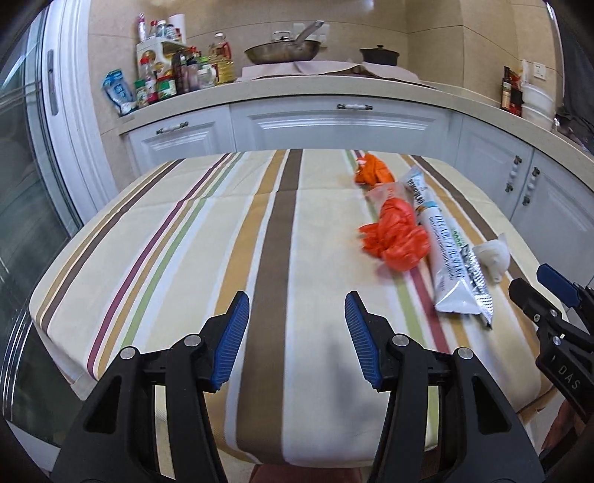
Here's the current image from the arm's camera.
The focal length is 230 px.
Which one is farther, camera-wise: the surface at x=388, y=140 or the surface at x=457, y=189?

The surface at x=388, y=140

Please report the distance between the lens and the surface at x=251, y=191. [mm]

345 millimetres

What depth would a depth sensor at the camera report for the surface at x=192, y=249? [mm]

245 millimetres

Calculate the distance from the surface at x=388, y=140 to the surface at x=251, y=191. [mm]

600 millimetres

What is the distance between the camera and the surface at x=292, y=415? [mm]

114 millimetres

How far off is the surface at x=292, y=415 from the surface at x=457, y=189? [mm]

418 millimetres

